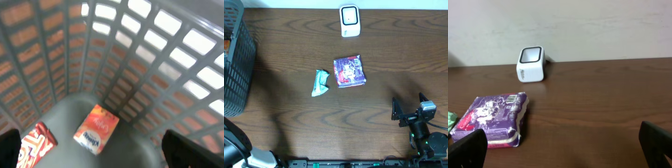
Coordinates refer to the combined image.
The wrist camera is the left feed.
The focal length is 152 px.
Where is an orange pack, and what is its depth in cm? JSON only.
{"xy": [96, 128], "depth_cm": 27.4}
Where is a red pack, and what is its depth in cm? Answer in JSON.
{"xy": [36, 142], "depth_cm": 25.8}
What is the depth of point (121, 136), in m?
0.298
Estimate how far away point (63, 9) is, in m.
0.168
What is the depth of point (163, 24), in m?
0.156
